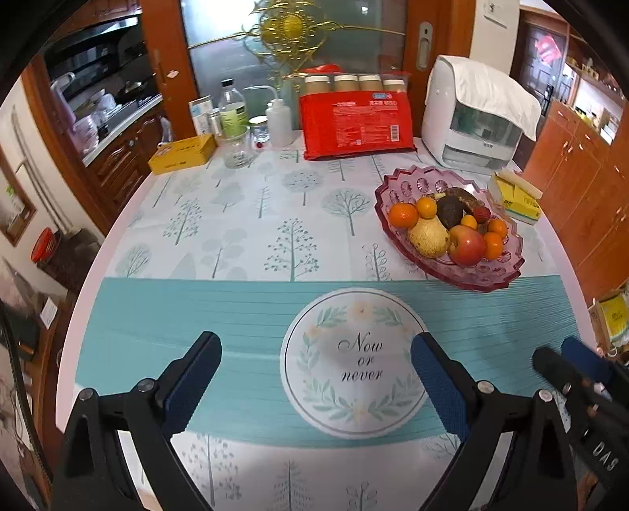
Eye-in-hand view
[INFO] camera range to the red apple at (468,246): 13 inches.
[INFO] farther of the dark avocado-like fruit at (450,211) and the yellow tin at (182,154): The yellow tin.
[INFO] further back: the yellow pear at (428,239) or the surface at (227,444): The yellow pear at (428,239).
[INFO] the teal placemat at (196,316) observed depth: 13 inches.
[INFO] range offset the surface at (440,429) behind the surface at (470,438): 7 inches.
